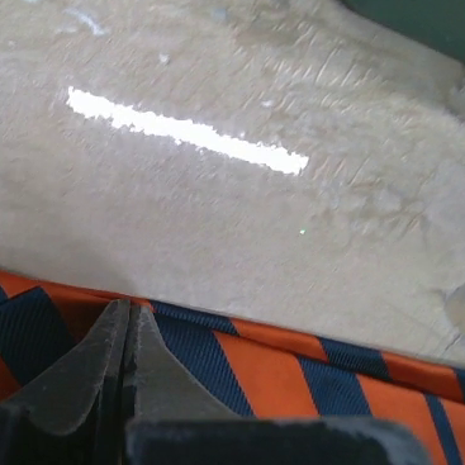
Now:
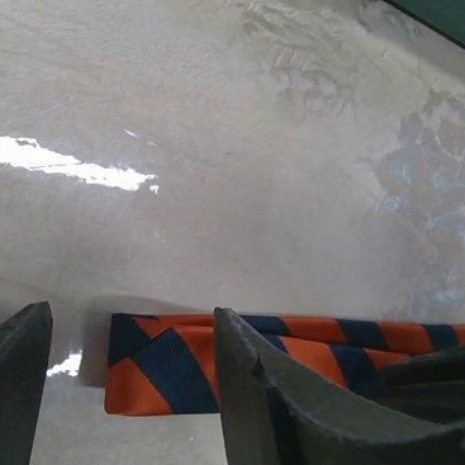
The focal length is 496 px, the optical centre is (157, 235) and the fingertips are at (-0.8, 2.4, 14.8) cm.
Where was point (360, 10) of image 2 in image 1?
[452, 93]
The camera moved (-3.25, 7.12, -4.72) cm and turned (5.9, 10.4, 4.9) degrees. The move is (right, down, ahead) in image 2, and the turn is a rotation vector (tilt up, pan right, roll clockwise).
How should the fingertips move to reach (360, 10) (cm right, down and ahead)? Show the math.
In image 1: (452, 93)
Lens distortion: small
With the camera's turn undone = (452, 93) rotated by (-5.9, -10.4, -4.9) degrees = (326, 138)
Shift in y = 138 - 10 = 128 px
Pixels from centre = 138 - 235 = -97 px
Depth = (focal length × move down - pixels from centre × move ahead) / shift = (496 × 7.12 - (-97) × (-4.72)) / 128 = (3531.52 - 457.84) / 128 = 3073.68 / 128 = 24.0 cm
Right of the camera = (x - centre x) × depth / focal length = (360 - 157) × 24.0 / 496 = 9.8 cm
Down from the camera = (y - centre y) × depth / focal length = (10 - 235) × 24.0 / 496 = -10.9 cm
Offset = (right, down, depth) - fingertips = (9.8, -10.9, 24.0) - (-0.8, 2.4, 14.8) = (10.6, -13.3, 9.2) cm
Between the fingers? no
